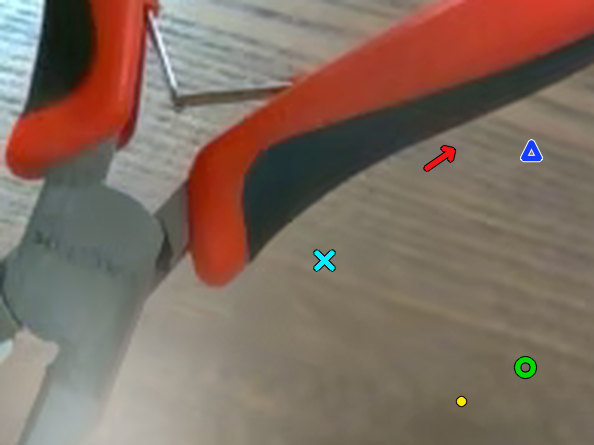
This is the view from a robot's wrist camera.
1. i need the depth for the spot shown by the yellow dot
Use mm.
179 millimetres
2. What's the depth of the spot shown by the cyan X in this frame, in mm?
184 millimetres
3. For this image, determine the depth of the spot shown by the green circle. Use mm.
182 millimetres
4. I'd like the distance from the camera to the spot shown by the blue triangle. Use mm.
196 millimetres
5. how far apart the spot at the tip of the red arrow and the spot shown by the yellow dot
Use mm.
47 millimetres
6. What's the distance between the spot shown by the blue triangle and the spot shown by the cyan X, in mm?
45 millimetres
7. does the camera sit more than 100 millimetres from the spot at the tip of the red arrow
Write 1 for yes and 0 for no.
1
